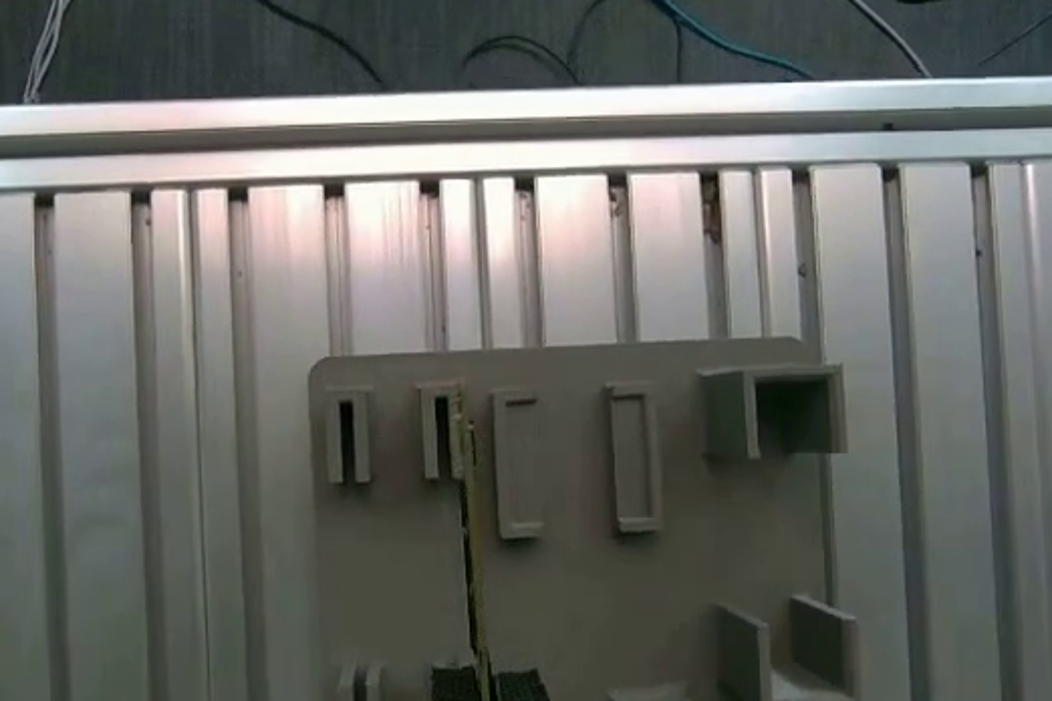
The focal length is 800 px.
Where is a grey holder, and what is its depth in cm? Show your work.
Position in the image: (811, 681)
Edges: (717, 659), (856, 653)
Apparent size = √((856 - 717)² + (659 - 653)²) = 139 px
Physical size ≈ 5.1 cm
Depth = focal length × physical size / apparent size = 800 × 5.1 / 139 = 29.4 cm
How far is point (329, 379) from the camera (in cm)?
32.2
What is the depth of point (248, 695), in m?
0.324
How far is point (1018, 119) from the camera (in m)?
0.344
